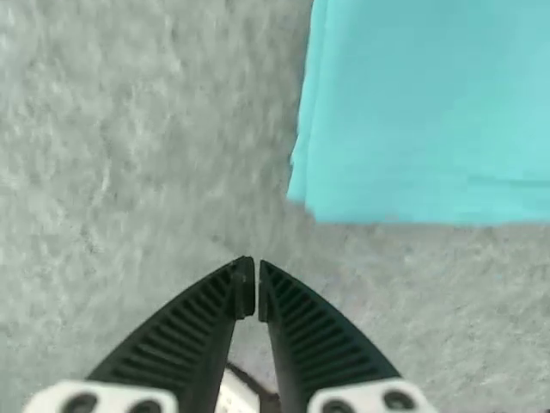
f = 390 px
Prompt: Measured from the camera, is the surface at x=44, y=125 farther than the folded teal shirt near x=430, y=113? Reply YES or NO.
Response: YES

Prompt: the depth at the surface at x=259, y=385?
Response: 28.1 centimetres

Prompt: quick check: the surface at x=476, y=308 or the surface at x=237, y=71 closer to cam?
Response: The surface at x=237, y=71

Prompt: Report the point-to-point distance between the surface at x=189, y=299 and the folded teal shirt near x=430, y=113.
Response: 13.5 centimetres

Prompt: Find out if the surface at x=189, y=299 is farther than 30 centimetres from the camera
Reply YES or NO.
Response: NO

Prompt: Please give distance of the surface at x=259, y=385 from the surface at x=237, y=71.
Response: 21.5 centimetres

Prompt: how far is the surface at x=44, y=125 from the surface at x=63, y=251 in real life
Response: 7.7 centimetres

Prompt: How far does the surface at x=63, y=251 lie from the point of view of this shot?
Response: 23.9 centimetres

